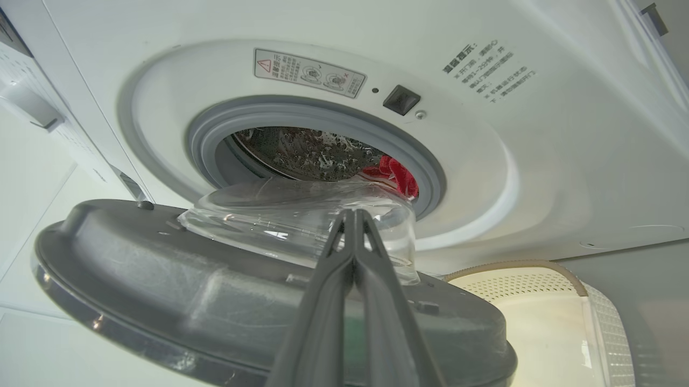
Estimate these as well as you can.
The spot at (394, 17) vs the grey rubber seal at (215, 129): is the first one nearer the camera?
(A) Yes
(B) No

A

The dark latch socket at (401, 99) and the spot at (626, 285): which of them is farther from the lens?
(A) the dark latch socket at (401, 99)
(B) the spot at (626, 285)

B

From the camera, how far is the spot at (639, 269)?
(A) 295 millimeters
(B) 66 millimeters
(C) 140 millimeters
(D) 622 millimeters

A

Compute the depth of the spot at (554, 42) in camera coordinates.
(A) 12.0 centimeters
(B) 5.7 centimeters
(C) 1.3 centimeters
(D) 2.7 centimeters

A

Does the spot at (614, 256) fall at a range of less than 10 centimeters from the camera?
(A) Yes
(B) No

B

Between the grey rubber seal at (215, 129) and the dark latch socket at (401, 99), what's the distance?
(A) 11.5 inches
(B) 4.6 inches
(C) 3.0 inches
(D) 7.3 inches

D

